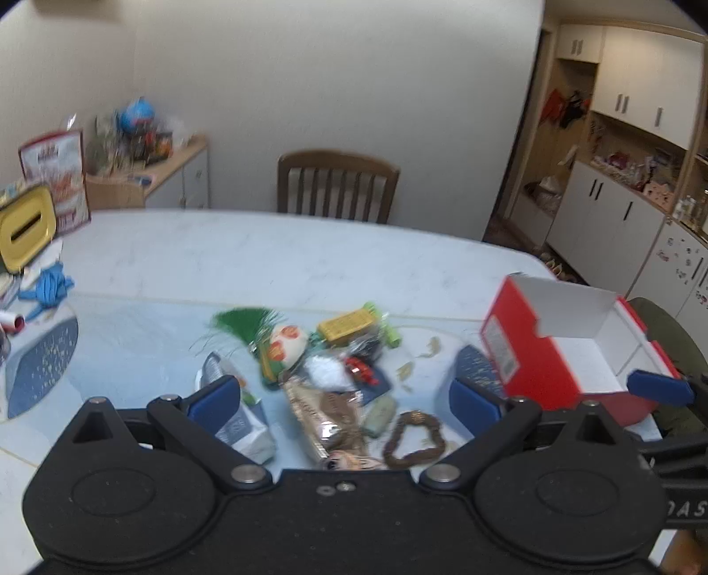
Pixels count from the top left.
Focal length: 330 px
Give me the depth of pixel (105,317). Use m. It's 0.384 metres away.
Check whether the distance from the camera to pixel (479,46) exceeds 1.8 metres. no
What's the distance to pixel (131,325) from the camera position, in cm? Looks like 38.4 centimetres.
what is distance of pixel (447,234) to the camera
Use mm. About 1509 millimetres.
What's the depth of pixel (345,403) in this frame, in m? Maybe 0.328 metres.
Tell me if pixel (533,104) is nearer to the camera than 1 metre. no
